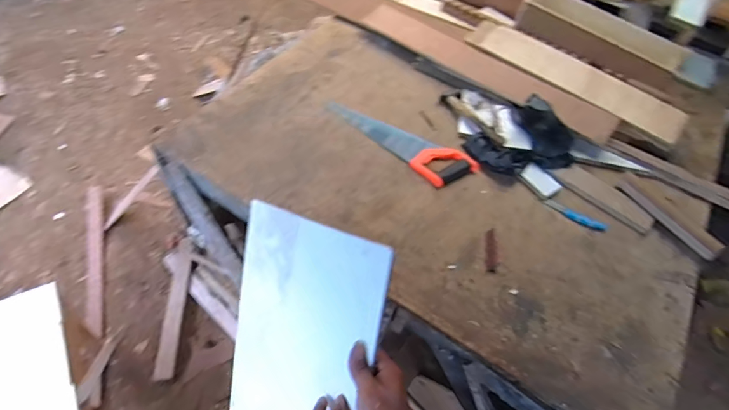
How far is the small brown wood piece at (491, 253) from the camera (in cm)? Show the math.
Endpoints: (491, 228), (491, 273)
Actual size ≈ 9.7 cm
Apparent size = 273 - 228 = 45 px
Focal length ≈ 420 px
Depth = focal length * actual size / apparent size = 420 * 9.7 / 45 = 90.5 cm
